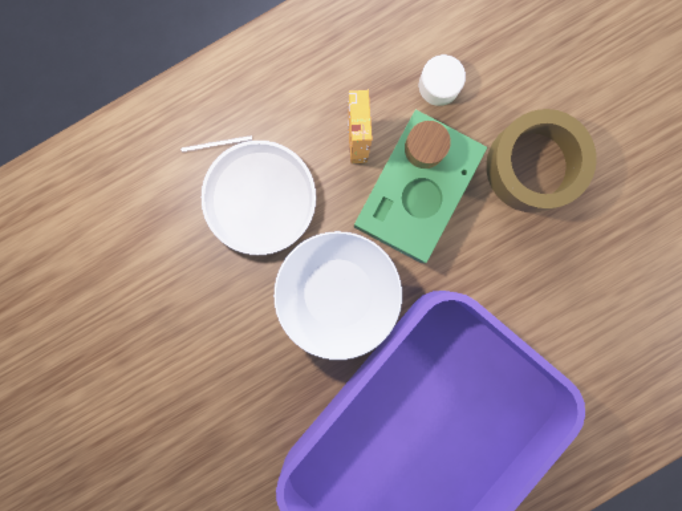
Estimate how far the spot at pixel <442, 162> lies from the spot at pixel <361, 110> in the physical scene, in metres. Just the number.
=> 0.124
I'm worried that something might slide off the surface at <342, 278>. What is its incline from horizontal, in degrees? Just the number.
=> 0
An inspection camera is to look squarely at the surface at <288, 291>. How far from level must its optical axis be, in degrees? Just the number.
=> 26
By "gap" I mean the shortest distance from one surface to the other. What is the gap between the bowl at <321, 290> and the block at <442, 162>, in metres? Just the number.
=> 0.012
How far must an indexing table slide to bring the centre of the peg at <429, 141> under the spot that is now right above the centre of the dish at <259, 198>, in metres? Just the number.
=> 0.188
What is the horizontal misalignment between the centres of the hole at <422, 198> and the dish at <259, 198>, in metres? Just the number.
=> 0.177
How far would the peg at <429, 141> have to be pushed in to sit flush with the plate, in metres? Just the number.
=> 0.033
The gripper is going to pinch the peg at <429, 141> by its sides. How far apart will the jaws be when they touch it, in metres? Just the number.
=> 0.044
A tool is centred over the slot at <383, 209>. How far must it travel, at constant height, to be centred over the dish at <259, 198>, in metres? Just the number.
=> 0.136
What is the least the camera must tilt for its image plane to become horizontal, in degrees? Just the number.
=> 2
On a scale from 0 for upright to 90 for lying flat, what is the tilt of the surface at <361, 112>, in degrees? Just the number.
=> 90
